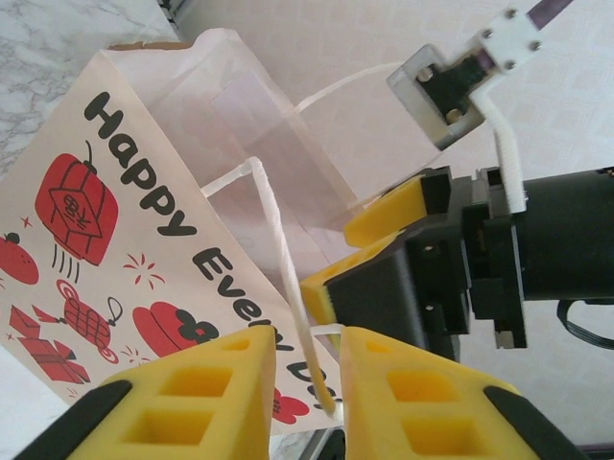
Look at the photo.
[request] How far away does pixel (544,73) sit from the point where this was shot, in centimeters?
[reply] 47.5
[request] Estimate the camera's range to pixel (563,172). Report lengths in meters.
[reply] 0.498
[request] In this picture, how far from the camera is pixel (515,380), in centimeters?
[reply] 61.9
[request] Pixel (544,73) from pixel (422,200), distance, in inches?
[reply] 15.2
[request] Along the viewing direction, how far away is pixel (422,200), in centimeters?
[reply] 22.6
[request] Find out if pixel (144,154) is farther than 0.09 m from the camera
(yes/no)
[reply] yes
